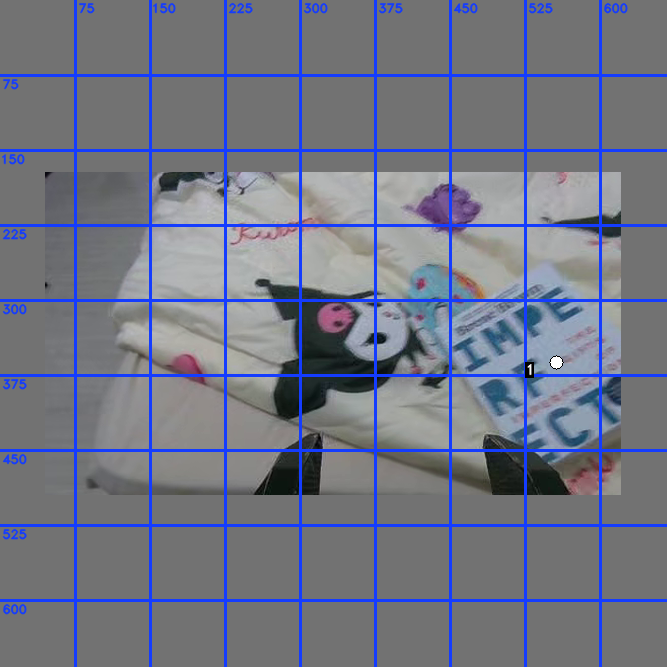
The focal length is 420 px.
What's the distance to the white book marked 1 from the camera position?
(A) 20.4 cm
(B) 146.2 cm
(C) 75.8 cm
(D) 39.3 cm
D
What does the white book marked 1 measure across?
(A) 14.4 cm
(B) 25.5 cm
A
